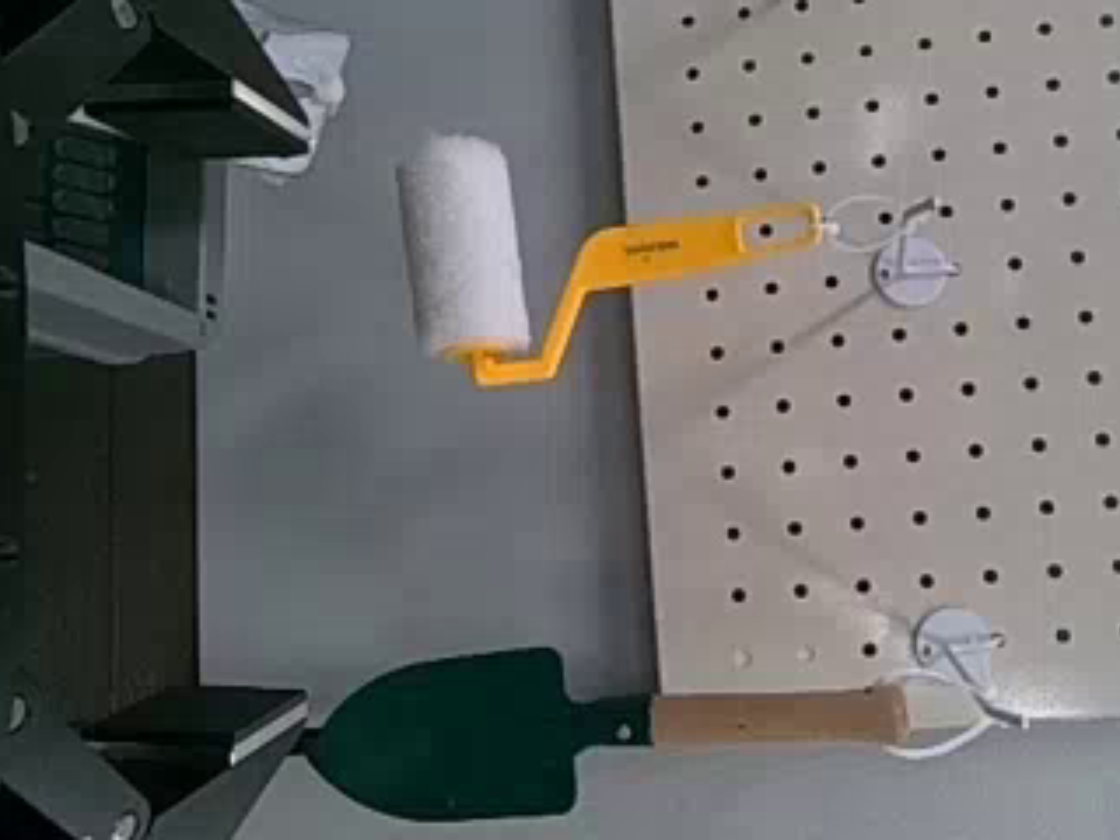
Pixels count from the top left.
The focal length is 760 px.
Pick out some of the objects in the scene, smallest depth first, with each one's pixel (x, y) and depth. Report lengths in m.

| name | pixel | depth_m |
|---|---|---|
| white cloth | [309, 61] | 0.237 |
| yellow paint roller | [460, 229] | 0.274 |
| white round hook | [911, 271] | 0.359 |

